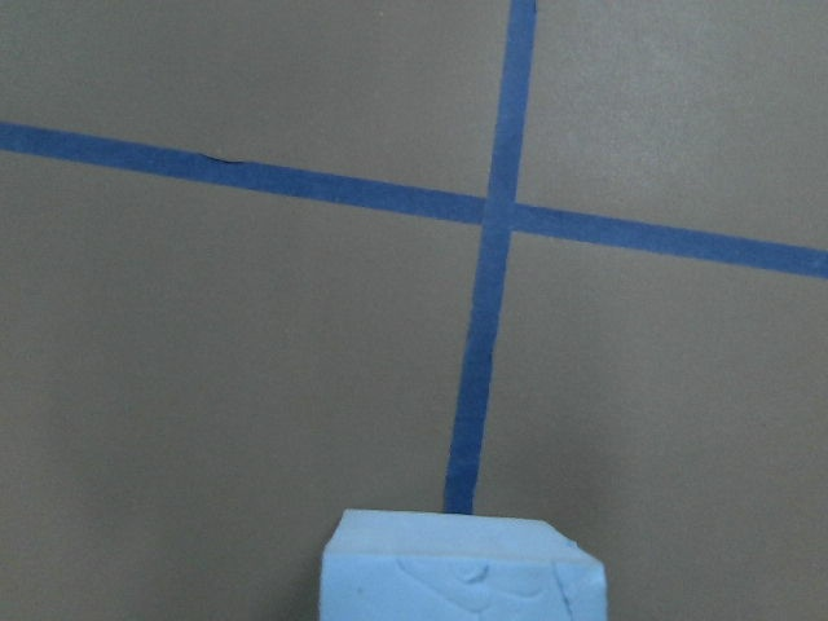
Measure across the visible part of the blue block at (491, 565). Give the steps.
Physical size ≈ 5.8 cm
Edge pixels: (322, 565), (600, 565)
Size in pixels = 600 − 322 = 278 px
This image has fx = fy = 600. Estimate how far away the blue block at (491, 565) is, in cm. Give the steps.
Distance = focal length × physical size / size in pixels = 600 × 5.8 / 278 = 12.5 cm
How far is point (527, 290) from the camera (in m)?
0.195
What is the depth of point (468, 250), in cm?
19.6
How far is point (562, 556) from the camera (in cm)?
12.9
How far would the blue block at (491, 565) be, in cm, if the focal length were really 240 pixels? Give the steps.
Distance = focal length × physical size / size in pixels = 240 × 5.8 / 278 = 5.0 cm
